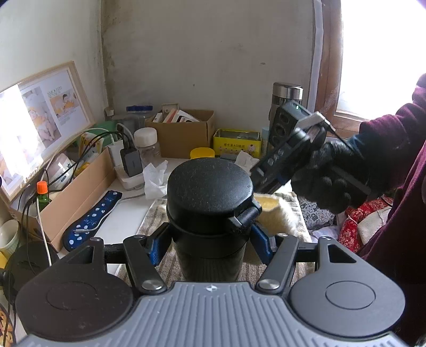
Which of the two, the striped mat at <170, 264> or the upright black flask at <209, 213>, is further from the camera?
the striped mat

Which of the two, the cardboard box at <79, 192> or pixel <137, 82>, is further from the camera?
pixel <137, 82>

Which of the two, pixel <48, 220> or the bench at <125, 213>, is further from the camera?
the bench at <125, 213>

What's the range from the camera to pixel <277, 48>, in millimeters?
approx. 475mm

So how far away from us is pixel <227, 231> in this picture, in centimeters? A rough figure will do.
approx. 10cm

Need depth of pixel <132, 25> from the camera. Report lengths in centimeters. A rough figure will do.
approx. 49cm

